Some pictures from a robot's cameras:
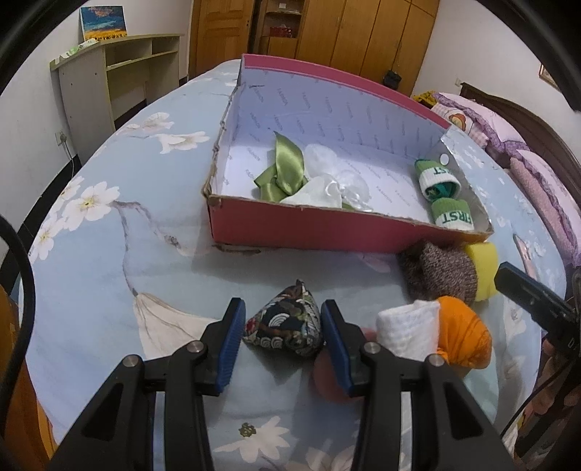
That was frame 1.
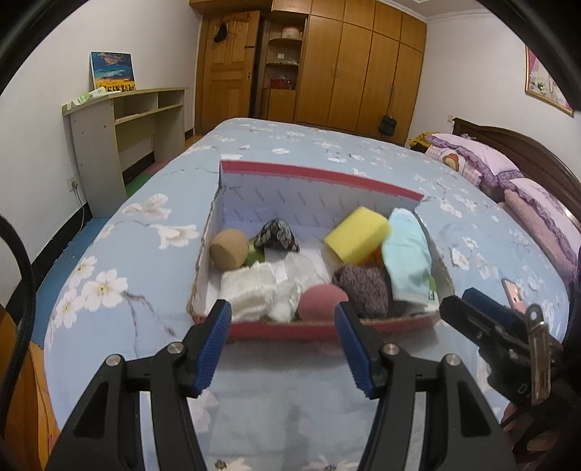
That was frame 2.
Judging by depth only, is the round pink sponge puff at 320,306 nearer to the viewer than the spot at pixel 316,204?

yes

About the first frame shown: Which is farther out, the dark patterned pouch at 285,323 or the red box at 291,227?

the red box

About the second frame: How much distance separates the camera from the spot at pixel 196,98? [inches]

~102.7 inches

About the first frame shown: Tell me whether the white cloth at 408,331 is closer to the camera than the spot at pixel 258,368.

yes

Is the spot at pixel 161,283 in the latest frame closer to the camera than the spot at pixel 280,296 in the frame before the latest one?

no

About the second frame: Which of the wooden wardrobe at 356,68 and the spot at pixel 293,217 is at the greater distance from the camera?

the wooden wardrobe at 356,68

